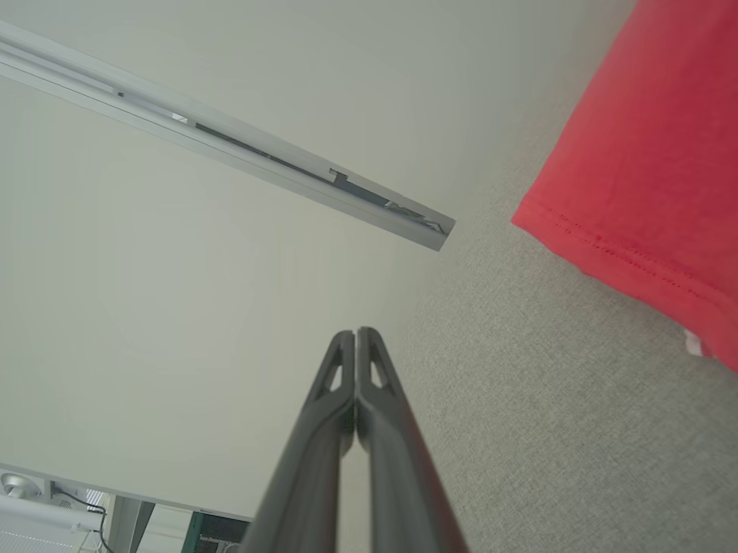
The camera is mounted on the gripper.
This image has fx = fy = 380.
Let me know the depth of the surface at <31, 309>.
roughly 0.750 m

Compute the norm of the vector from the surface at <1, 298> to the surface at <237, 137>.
roughly 0.612 m

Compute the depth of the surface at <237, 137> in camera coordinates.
roughly 0.666 m

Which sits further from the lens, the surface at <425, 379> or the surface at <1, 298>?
the surface at <1, 298>

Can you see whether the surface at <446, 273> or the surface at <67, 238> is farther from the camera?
the surface at <67, 238>

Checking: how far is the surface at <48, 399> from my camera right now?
roughly 0.832 m

